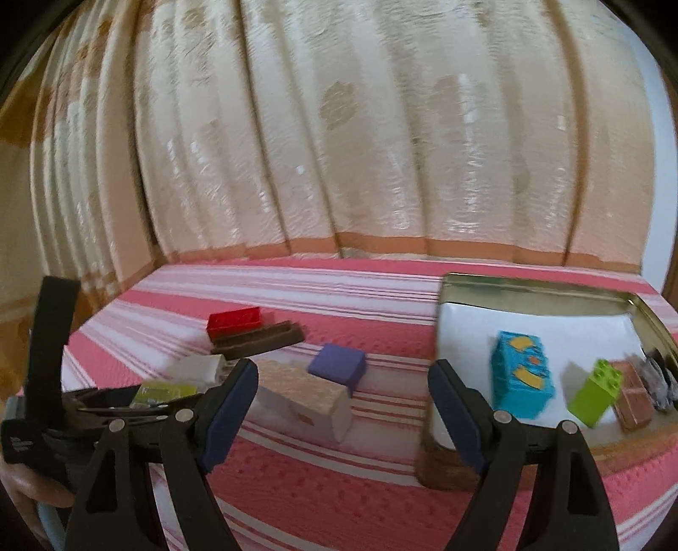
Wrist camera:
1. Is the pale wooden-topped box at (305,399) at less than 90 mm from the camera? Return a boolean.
False
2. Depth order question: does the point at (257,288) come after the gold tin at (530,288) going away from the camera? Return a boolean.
True
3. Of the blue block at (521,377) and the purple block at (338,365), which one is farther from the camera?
purple block
